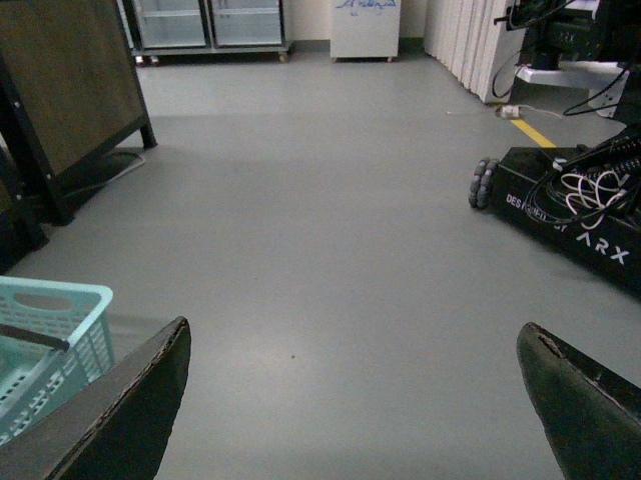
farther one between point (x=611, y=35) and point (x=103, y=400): Point (x=611, y=35).
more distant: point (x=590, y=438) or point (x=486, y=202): Point (x=486, y=202).
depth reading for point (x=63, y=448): 6.0 centimeters.
